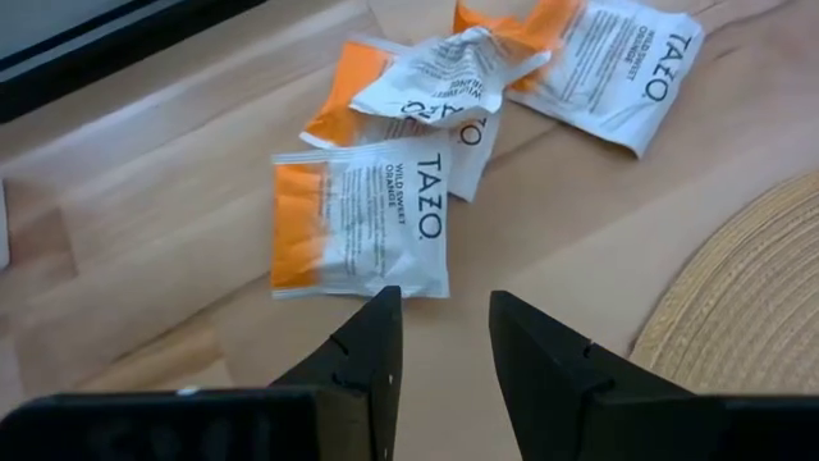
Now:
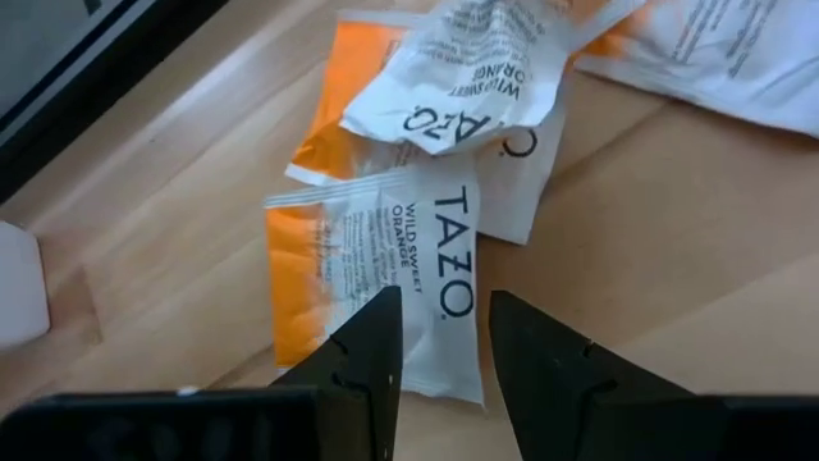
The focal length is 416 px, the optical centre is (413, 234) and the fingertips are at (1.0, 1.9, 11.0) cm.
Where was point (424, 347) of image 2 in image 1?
[404, 261]
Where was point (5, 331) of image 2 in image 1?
out of view
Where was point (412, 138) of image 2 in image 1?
[412, 115]
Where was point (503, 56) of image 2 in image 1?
[472, 75]
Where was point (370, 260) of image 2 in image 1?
[365, 202]
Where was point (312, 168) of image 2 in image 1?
[321, 137]
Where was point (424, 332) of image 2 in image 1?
[405, 250]
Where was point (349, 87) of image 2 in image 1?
[355, 84]
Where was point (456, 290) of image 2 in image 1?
[430, 219]
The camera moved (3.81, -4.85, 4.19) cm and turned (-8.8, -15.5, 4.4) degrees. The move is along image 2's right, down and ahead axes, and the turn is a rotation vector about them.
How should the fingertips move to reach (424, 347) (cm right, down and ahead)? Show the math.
Match in image 1: (404, 261)
Lens distortion: small
Without the rotation = (404, 261) rotated by (8.8, 15.5, -4.4) degrees = (519, 193)
Parallax in y = 193 − 347 = -154 px
Pixels from centre = 193 − 234 = -41 px
Depth = (focal length × move down − pixels from centre × move ahead) ÷ parallax = (416 × (-4.85) − (-41) × 4.19) ÷ (-154) = (-2017.6 − (-171.79)) ÷ (-154) = -1845.81 ÷ (-154) = 12.0 cm
Right of the camera = (x − centre x) × depth ÷ focal length = (424 − 413) × 12.0 ÷ 416 = 0.3 cm
Down from the camera = (y − centre y) × depth ÷ focal length = (347 − 234) × 12.0 ÷ 416 = 3.3 cm
Offset = (right, down, depth) − fingertips = (0.3, 3.3, 12.0) − (1.0, 1.9, 11.0) = (-0.7, 1.4, 1.0) cm
Would the fingertips close on that exact spot? maybe
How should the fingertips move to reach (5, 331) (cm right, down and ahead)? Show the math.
Match in image 1: out of view, so can't triangulate
Depth ≈ 16.8 cm
Right of the camera ≈ -16.7 cm
Down from the camera ≈ 3.9 cm
Offset = (right, down, depth) − fingertips = (-16.7, 3.9, 16.8) − (1.0, 1.9, 11.0) = (-17.7, 2.0, 5.8) cm
Would the fingertips close on that exact spot? no
